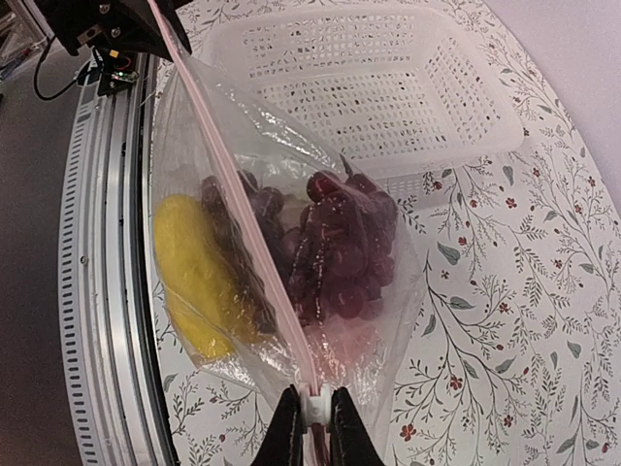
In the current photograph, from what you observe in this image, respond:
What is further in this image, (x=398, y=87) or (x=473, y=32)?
(x=473, y=32)

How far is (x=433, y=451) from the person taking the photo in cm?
29.0

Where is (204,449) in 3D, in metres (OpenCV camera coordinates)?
(-0.117, 0.239, 0.294)

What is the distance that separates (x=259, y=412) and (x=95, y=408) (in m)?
0.21

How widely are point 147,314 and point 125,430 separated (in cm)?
14.8

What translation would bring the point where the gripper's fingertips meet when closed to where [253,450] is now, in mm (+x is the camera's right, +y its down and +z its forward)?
(-63, 181, 202)

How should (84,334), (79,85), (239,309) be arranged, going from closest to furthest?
(239,309)
(84,334)
(79,85)

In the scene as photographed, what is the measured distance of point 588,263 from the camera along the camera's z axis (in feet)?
1.17

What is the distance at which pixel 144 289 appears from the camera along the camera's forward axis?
0.36 meters

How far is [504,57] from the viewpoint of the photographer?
0.49 metres

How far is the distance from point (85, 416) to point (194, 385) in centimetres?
16.5

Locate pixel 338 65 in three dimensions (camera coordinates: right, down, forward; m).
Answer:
(0.040, -0.249, 0.457)

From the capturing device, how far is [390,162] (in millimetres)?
298

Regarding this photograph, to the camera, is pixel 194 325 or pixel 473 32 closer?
pixel 194 325

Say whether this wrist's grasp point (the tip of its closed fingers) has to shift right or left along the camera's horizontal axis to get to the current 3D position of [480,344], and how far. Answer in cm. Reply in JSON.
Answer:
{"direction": "right", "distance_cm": 19.2}

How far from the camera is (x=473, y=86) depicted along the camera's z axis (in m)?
0.36

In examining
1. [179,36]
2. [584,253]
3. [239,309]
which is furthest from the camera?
[584,253]

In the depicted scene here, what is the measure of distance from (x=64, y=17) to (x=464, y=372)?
46.6cm

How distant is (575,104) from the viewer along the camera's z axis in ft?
1.43

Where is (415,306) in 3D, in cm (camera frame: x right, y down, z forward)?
(11.3, 8.1, 34.0)

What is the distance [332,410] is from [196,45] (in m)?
0.61

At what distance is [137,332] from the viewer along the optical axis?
0.34m

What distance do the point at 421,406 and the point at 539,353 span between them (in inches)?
6.50

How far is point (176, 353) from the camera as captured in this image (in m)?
0.33

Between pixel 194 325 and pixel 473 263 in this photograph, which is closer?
pixel 194 325

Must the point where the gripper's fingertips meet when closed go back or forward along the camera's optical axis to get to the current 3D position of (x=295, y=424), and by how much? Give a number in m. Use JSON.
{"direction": "back", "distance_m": 0.020}

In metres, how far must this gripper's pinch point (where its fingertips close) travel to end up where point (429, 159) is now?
0.26
